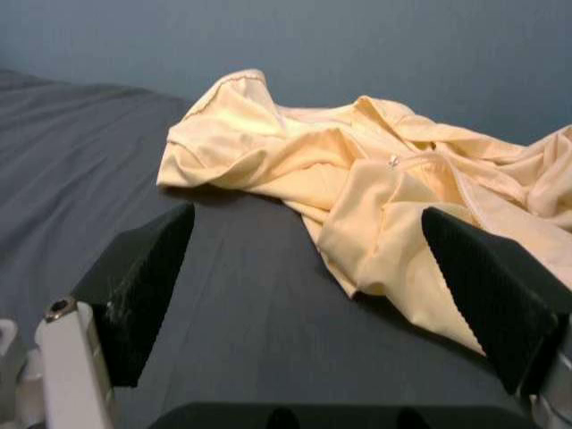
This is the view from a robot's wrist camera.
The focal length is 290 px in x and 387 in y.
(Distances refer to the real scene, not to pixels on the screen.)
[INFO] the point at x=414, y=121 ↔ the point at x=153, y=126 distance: 44.7 centimetres.
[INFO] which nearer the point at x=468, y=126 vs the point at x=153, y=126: The point at x=153, y=126.
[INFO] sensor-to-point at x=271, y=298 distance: 28.2 centimetres.
